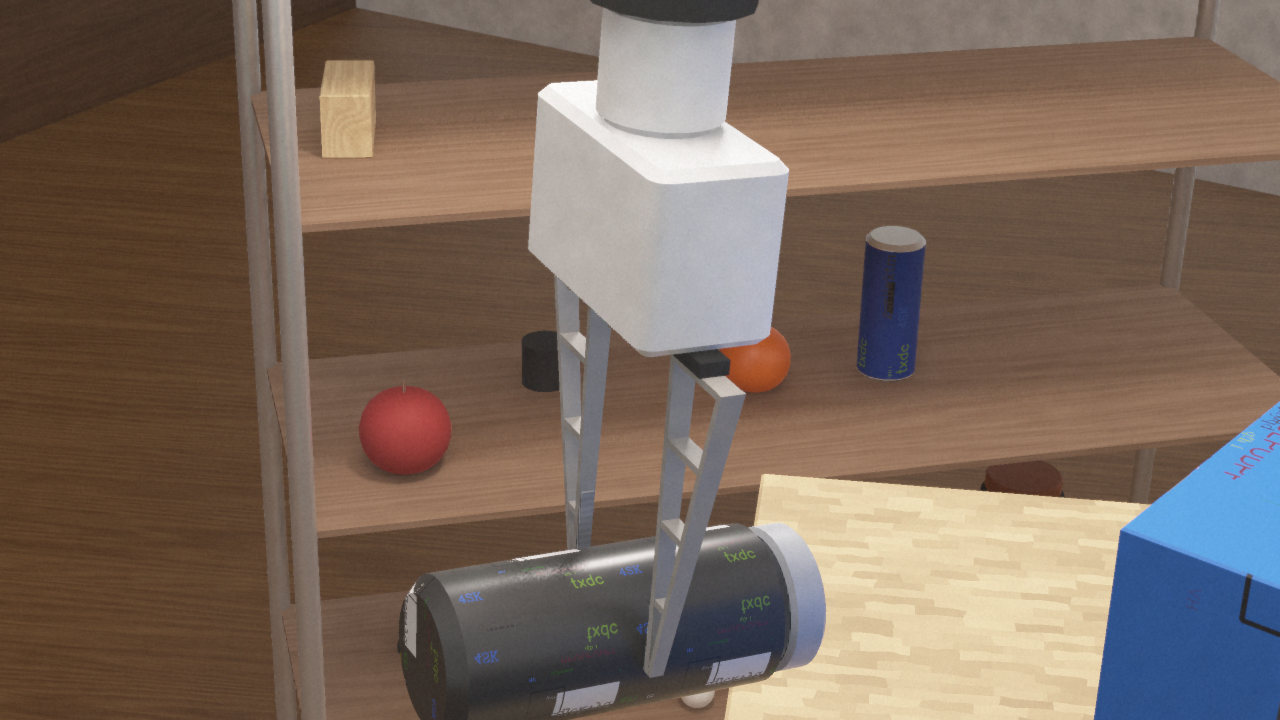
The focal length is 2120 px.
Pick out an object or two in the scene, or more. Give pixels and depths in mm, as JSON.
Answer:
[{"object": "jar", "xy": [597, 627], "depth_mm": 742}]

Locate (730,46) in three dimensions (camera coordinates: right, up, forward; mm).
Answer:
(29, 100, 680)

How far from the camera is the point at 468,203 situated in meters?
1.588

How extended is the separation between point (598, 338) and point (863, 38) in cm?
345.9

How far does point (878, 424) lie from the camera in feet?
6.035

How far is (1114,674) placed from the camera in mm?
616

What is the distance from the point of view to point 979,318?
2.045 m

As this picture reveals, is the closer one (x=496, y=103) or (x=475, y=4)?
(x=496, y=103)

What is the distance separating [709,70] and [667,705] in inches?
50.71

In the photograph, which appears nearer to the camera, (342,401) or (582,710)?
(582,710)

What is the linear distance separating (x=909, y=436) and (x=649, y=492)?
0.248m

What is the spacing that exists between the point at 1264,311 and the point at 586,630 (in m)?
2.809

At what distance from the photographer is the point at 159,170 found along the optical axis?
3.807m

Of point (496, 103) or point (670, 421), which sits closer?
point (670, 421)

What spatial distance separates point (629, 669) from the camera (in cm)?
74.9

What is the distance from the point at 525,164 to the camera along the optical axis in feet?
5.463

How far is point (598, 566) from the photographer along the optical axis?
75.7cm

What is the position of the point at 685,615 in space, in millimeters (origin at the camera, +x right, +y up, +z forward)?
(16, -91, 756)
